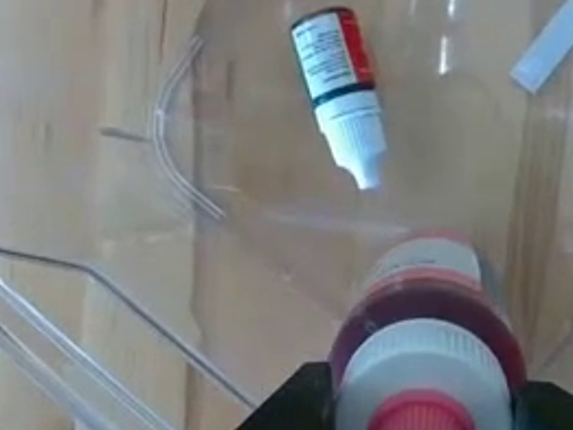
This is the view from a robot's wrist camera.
- How far back from the lens is the surface at (117, 1) in inches?
- 9.3 inches
- How far back from the lens is the surface at (343, 95) in inches?
- 7.6 inches
- How far back from the lens is the surface at (170, 205) in inches?
- 9.1 inches
- How far back from the lens is the surface at (145, 395) in inches?
- 9.2 inches
